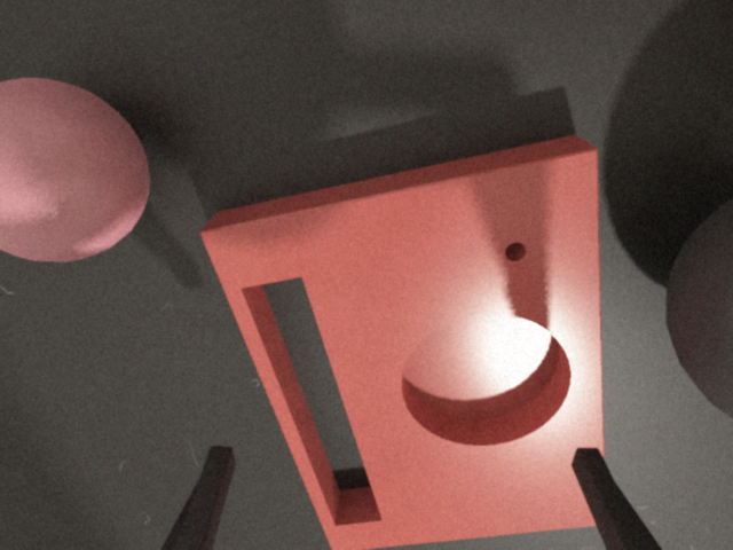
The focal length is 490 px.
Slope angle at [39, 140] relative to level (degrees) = 48
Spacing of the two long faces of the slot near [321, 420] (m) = 0.018
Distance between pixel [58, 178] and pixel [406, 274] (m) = 0.083
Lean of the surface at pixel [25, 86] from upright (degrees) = 12
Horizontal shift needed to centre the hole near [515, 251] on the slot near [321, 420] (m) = 0.082
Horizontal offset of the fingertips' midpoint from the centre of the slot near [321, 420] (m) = 0.028
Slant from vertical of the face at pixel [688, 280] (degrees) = 7
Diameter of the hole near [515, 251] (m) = 0.005
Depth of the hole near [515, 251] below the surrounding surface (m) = 0.008
